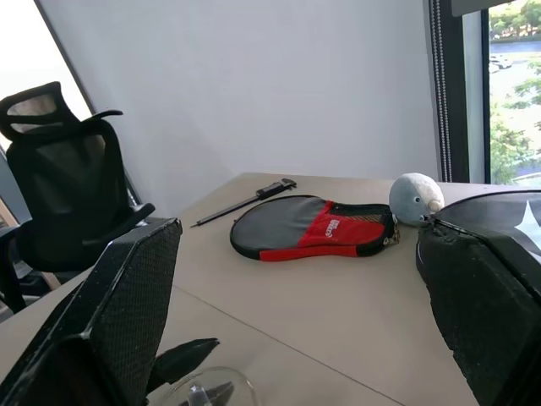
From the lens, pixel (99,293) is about 6.1 centimetres away.
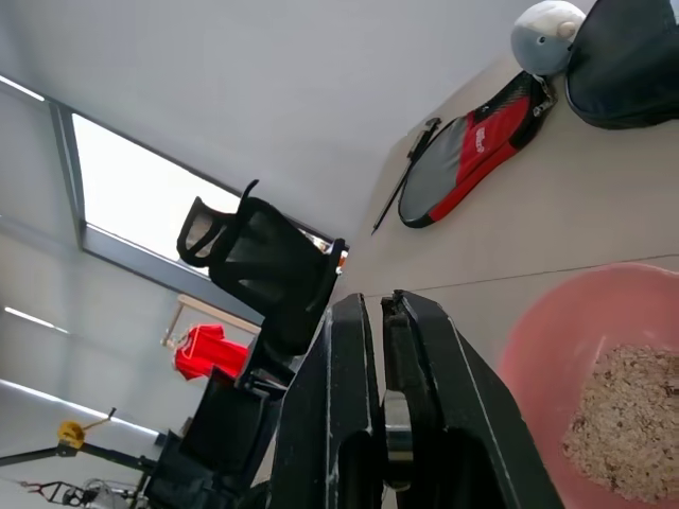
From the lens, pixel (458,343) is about 7.4 centimetres away.
